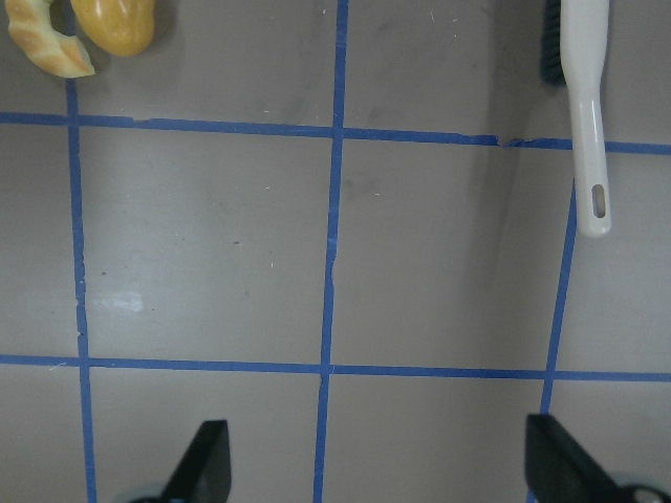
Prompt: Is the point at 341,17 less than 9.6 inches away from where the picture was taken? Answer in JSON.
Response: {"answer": false}

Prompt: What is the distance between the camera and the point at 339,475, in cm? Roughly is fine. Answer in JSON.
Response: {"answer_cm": 53}

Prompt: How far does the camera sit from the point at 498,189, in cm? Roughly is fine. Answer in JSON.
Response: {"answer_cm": 47}

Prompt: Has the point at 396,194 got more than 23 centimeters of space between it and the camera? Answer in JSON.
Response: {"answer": true}

